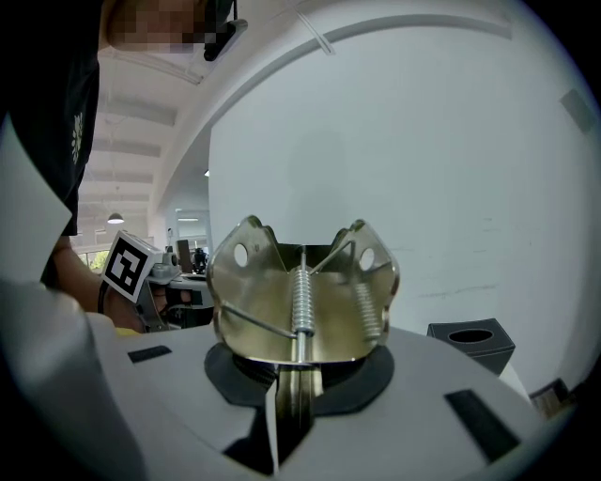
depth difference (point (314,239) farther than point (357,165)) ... 10 centimeters
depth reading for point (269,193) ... 61 centimeters
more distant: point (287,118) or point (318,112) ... Point (287,118)
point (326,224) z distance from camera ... 49 centimeters
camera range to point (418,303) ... 34 centimeters
